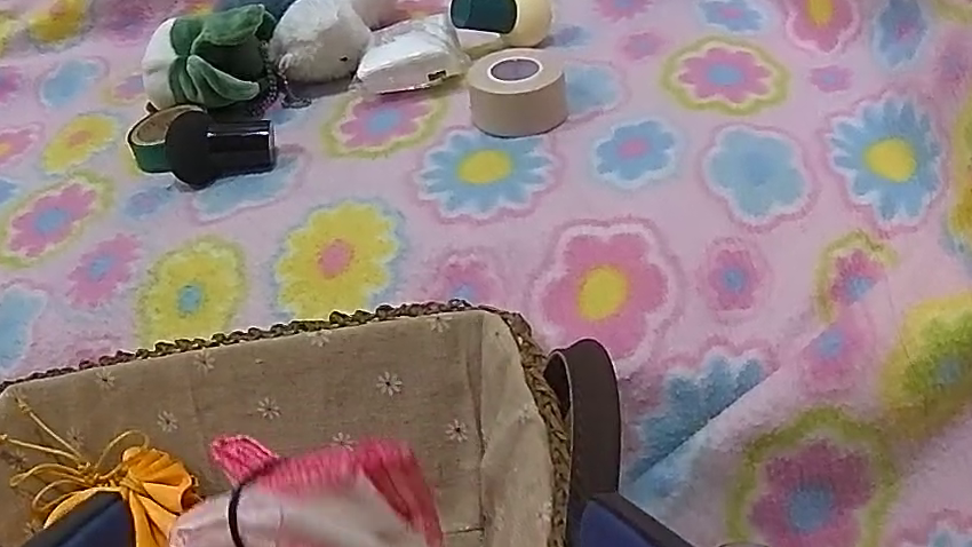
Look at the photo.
If something is placed just right of the white plush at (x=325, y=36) in the picture, is it on the side of the white plush that faces the tape roll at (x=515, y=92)?
Yes
If the camera rolled a full turn around its lens axis, which side of the image would the white plush be on, left or right?
Left
